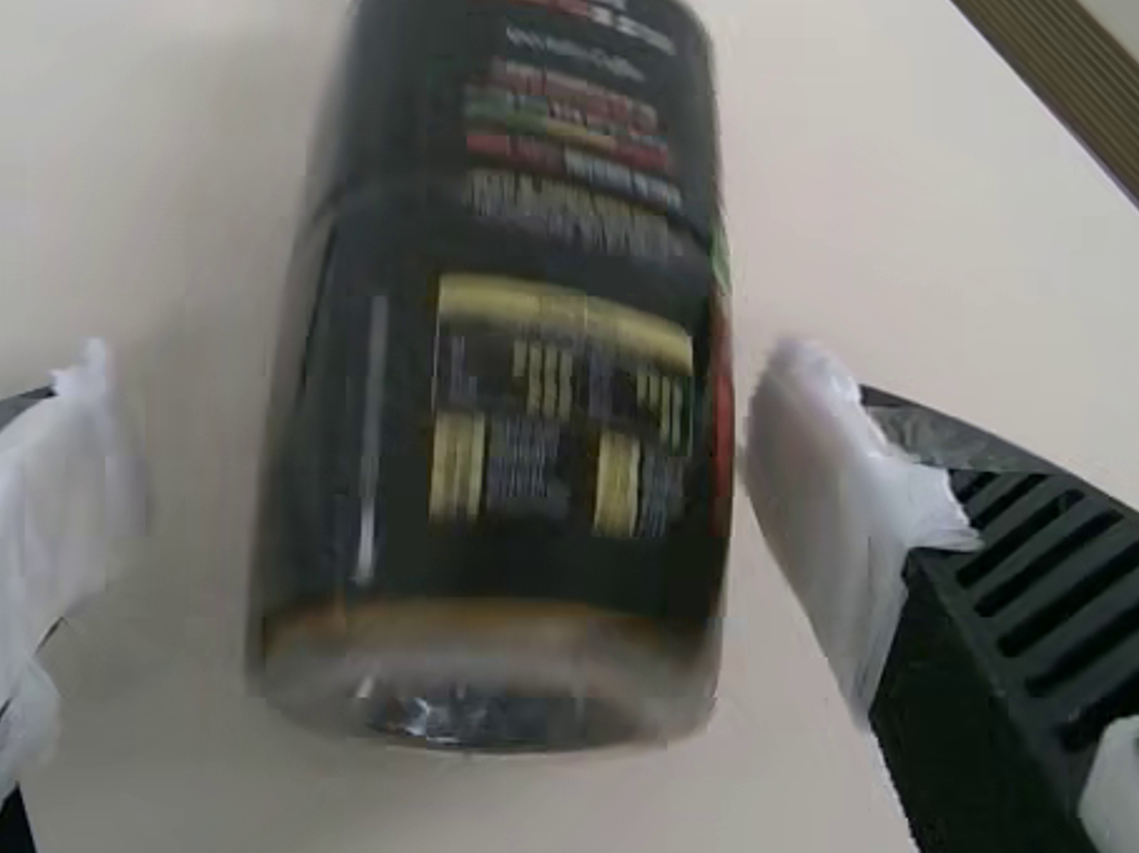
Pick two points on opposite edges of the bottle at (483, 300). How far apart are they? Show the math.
Physical size ≈ 5.4 cm
Endpoints: (287, 286), (727, 319)
Size in pixels = sqrt((727 - 287)^2 + (319 - 286)^2) = 441 px
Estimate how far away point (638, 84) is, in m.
0.134
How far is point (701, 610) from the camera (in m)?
0.112
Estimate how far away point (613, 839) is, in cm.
15.8
